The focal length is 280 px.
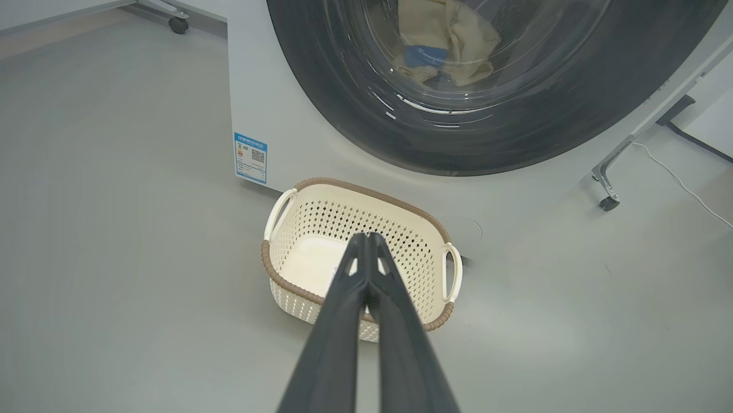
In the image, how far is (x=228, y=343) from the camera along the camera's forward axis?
0.428m

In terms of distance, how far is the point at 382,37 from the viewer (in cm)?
40.8

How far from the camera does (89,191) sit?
20.27 inches

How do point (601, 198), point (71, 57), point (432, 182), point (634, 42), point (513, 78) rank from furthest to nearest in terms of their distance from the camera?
point (601, 198)
point (71, 57)
point (432, 182)
point (513, 78)
point (634, 42)

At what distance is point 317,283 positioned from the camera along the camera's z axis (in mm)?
528

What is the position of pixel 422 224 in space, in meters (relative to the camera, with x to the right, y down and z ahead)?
(0.107, 0.011, 0.530)

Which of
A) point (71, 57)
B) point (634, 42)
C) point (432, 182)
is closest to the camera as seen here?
point (634, 42)

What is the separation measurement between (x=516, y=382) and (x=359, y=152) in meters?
0.526

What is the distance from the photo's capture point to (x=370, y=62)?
39.6 cm

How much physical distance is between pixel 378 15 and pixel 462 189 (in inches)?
12.11

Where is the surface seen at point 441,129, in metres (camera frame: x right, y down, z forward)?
(0.112, -0.133, 0.414)

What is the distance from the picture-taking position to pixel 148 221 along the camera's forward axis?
1.686ft

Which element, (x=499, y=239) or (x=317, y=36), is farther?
(x=499, y=239)

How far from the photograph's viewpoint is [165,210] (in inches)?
21.16

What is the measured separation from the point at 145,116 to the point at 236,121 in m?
0.378

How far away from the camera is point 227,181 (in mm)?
628

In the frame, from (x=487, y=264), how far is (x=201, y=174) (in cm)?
71.3

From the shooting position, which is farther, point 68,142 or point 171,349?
point 68,142

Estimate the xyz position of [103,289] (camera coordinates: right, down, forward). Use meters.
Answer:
(-0.412, 0.111, 0.421)

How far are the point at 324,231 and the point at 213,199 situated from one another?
0.246 m

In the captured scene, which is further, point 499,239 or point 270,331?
point 499,239

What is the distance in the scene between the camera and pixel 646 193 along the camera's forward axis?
134.9 cm

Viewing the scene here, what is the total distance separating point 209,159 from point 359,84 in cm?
45.1
